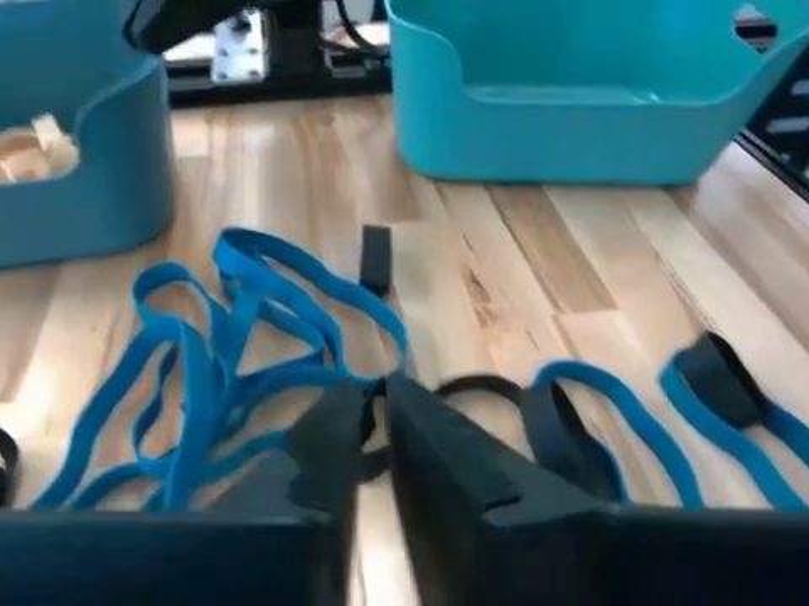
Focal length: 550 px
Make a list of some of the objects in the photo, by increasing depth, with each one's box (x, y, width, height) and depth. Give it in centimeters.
1. black strap: [435, 374, 190, 126]; 23.5 cm
2. blue strap: [534, 360, 171, 148]; 26.6 cm
3. black strap: [359, 226, 34, 70]; 34.7 cm

